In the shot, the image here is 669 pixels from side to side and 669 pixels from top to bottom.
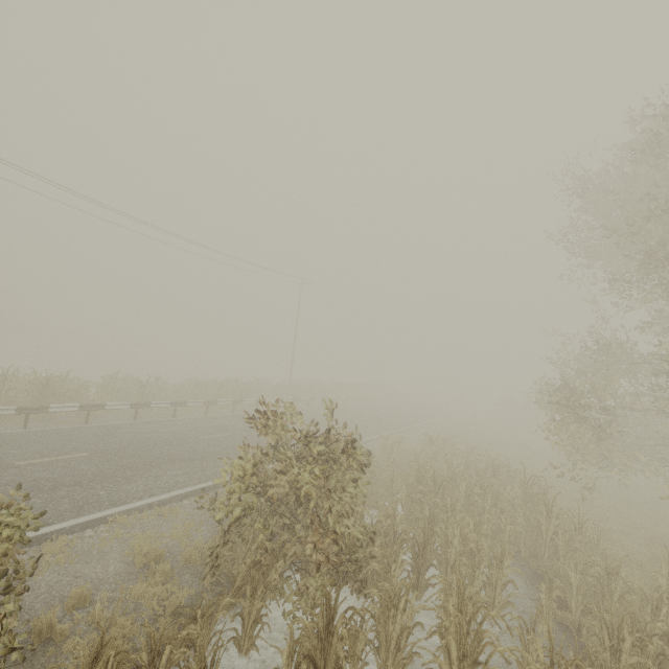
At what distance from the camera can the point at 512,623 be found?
7.02 metres

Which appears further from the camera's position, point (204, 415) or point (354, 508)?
point (204, 415)

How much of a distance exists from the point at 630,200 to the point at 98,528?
20.3 metres

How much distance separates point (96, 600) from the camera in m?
5.52

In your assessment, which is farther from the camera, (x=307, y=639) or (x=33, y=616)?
(x=33, y=616)

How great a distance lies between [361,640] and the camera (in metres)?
5.13

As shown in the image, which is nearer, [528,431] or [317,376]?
[528,431]

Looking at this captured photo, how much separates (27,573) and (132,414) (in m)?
14.4

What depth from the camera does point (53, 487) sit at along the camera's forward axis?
831 centimetres

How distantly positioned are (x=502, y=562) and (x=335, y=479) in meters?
4.03

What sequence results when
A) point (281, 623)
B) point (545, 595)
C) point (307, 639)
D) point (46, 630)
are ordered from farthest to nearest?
point (545, 595) > point (281, 623) > point (46, 630) > point (307, 639)

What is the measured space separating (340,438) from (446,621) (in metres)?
3.22

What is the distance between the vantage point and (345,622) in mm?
4590

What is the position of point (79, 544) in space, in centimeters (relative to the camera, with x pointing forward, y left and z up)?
(680, 518, -426)

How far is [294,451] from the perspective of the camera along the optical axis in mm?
7344

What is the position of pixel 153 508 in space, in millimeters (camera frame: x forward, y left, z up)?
(8492, 4604, -4419)

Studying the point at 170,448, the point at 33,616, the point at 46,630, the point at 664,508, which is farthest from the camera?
the point at 664,508

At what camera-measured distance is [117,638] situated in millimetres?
4590
